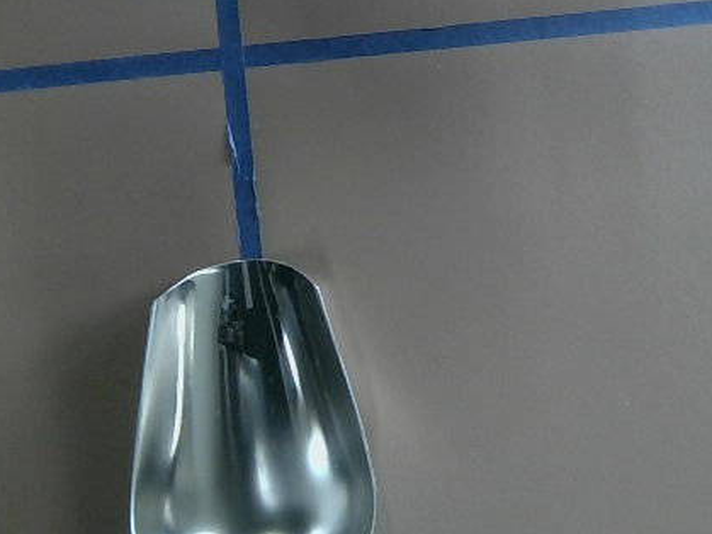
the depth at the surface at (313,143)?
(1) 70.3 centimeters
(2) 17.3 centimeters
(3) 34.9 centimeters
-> 3
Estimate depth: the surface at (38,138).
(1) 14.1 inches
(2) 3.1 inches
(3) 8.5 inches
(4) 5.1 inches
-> 1
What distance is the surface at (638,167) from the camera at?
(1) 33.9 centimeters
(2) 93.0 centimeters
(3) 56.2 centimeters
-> 1
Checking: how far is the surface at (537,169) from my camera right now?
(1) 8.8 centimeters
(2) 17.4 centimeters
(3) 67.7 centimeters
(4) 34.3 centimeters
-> 4
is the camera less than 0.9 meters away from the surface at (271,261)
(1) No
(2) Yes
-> 2
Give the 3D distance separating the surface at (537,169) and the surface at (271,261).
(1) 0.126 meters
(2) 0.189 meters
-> 1
